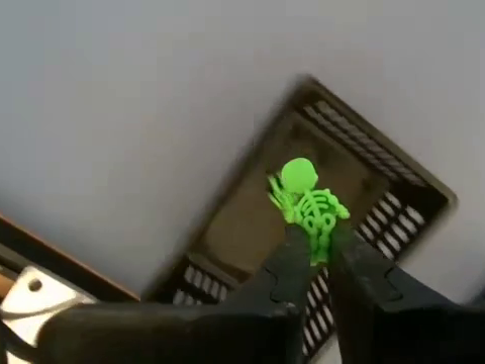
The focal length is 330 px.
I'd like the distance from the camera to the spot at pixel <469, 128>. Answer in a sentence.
The spot at pixel <469, 128> lies at roughly 8 inches from the camera.

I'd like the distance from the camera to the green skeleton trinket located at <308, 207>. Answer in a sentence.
The z-distance from the camera to the green skeleton trinket located at <308, 207> is 4 inches.

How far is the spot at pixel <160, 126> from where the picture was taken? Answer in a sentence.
The distance from the camera to the spot at pixel <160, 126> comes out to 8 inches.

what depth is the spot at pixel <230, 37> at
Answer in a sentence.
The distance from the camera to the spot at pixel <230, 37> comes out to 8 inches.

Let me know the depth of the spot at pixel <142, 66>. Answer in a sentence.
The depth of the spot at pixel <142, 66> is 8 inches.

